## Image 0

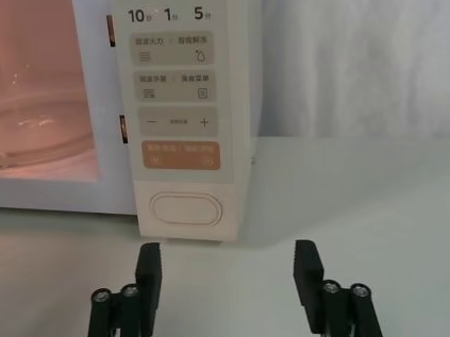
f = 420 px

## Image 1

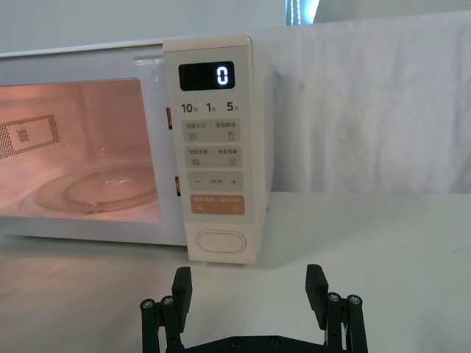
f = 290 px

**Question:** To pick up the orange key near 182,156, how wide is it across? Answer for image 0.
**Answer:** approximately 2.2 cm

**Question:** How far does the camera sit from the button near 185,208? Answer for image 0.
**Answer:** approximately 32.4 cm

